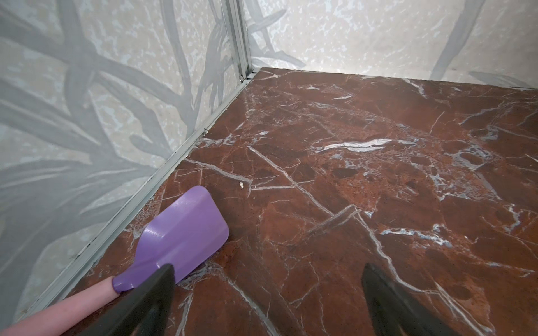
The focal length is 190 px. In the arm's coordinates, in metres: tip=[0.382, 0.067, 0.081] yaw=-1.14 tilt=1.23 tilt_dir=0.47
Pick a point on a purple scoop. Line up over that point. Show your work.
Purple scoop: at (187, 231)
Going straight down, the gripper lands at: (276, 306)
Error right in the image ≈ -0.076 m
Error up in the image ≈ 0.052 m
Image right, in the arm's axes = (cos(yaw), sin(yaw)) = (cos(-1.14), sin(-1.14)) = (0.418, -0.909)
Image up, in the arm's axes = (-sin(yaw), cos(yaw)) = (0.909, 0.418)
Move = error right · image right + error up · image up = -0.076 · (0.418, -0.909) + 0.052 · (0.909, 0.418) = (0.015, 0.091) m
Target = tip + move = (0.382, 0.067) + (0.015, 0.091) = (0.397, 0.158) m
Distance to move = √(0.015² + 0.091²) = 0.092 m
Lined up before moving (within 0.02 m)? 0.092 ≥ 0.02, so no
